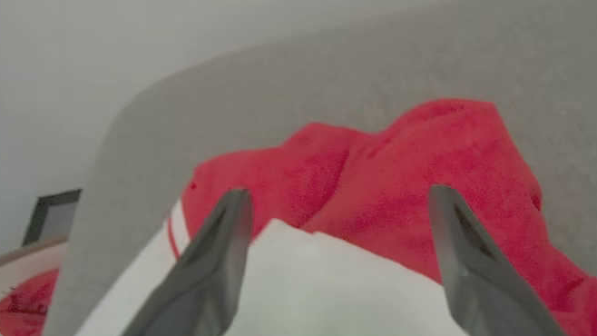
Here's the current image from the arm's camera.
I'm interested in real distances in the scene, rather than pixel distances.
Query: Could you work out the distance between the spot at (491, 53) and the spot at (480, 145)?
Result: 5.8 inches
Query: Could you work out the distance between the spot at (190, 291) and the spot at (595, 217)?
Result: 8.7 inches
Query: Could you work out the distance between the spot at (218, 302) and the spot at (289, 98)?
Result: 11.0 inches
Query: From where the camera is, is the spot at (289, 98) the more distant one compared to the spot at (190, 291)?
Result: yes
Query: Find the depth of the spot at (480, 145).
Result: 8.0 inches
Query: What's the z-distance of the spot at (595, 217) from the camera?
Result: 8.6 inches
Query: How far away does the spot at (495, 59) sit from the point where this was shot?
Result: 12.1 inches
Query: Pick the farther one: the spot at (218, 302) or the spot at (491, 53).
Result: the spot at (491, 53)
